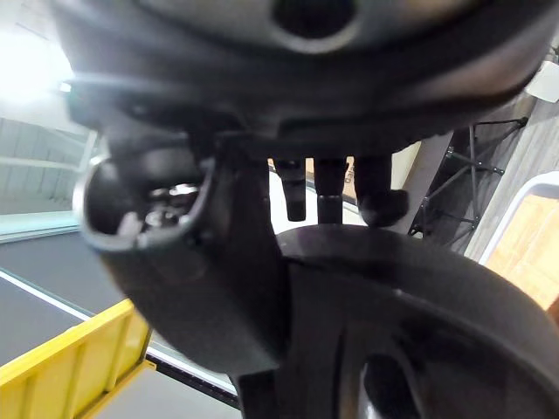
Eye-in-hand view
**Question:** Give an estimate of the distance between point (291,348) and the housing located at (411,297). [inches] Just the number.
**Answer:** 1.5

**Question:** Would you say point (527,252) or point (333,247) is farther from the camera?
**Answer:** point (527,252)

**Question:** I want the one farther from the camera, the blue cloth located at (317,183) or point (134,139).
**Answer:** can't see any blue cloth

